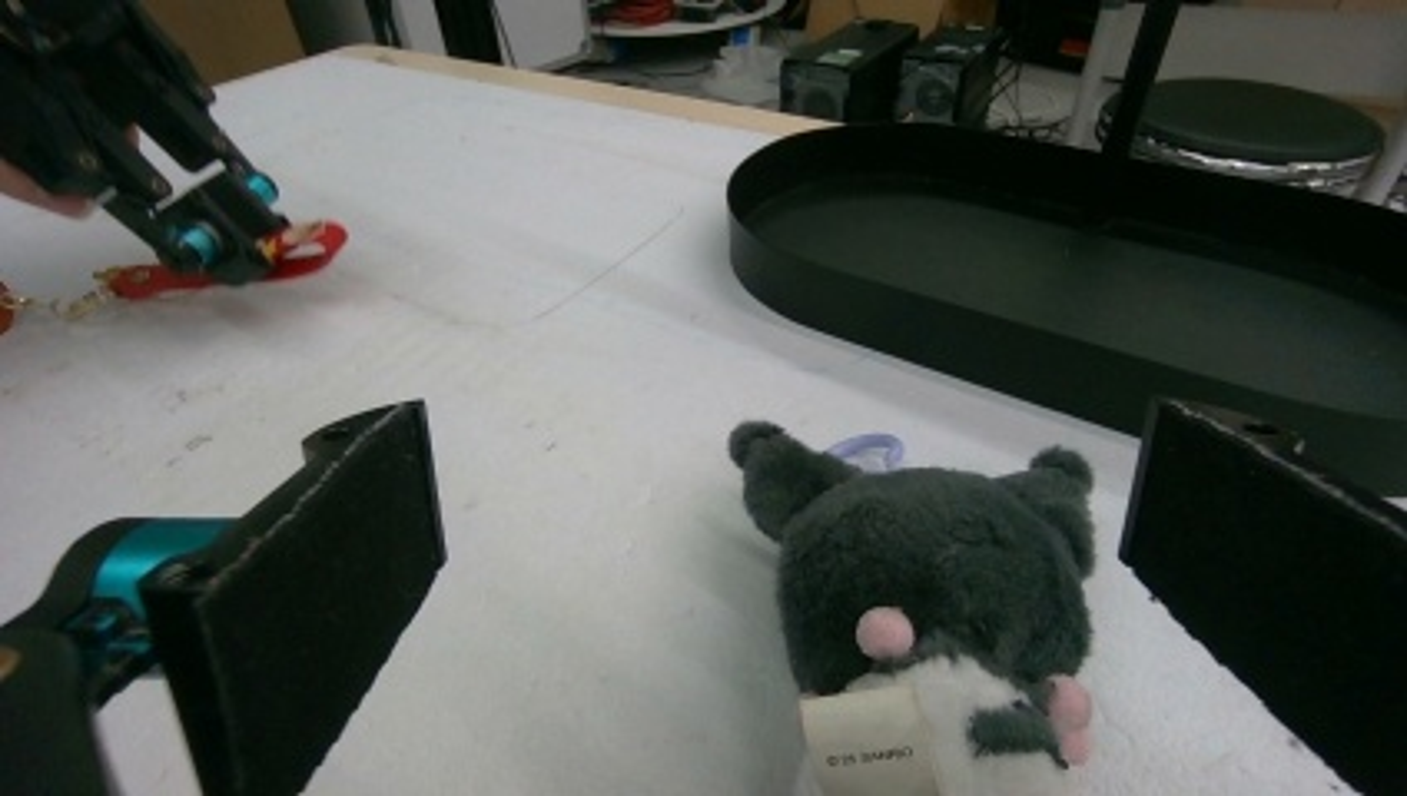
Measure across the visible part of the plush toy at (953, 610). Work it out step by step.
True span ≈ 6.0 cm
Edge pixels: (781, 607), (1086, 613)
Span in pixels = sqrt((1086 - 781)^2 + (613 - 607)^2) = 305 px
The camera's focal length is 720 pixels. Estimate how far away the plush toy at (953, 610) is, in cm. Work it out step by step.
Depth = focal length * true span / span in pixels = 720 * 6.0 / 305 = 14.2 cm
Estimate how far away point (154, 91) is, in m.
0.28
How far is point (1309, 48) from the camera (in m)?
1.41
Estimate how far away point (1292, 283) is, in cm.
29.7
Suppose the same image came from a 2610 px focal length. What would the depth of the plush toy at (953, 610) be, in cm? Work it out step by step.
Depth = focal length * true span / span in pixels = 2610 * 6.0 / 305 = 51.3 cm
